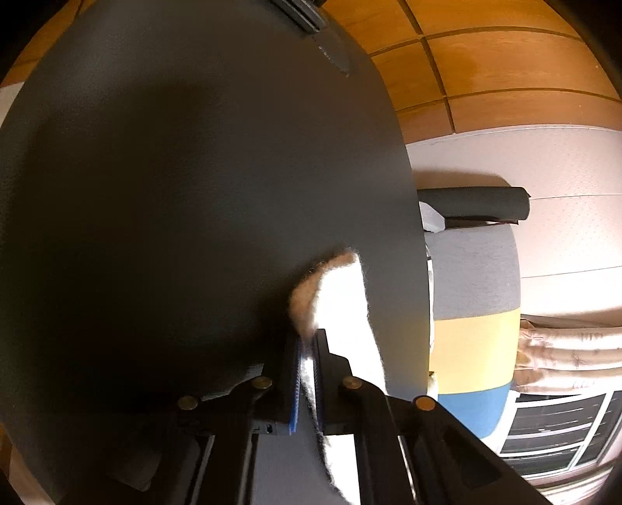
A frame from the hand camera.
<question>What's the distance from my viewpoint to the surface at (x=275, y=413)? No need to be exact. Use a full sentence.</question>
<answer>The range from the camera to the surface at (x=275, y=413) is 0.07 meters.</answer>
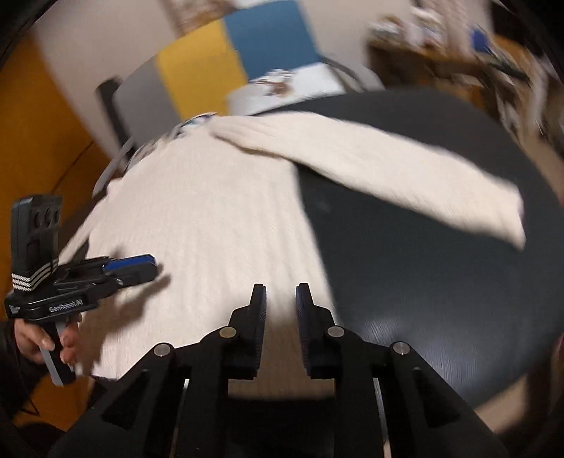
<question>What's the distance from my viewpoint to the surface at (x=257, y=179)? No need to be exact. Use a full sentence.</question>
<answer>The range from the camera to the surface at (x=257, y=179) is 0.22 meters.</answer>
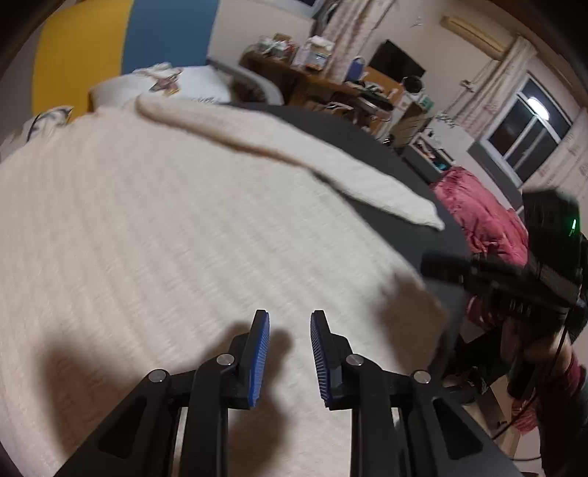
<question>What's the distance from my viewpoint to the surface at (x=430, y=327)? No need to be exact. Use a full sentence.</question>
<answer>The range from the camera to the surface at (x=430, y=327) is 0.22 meters.</answer>
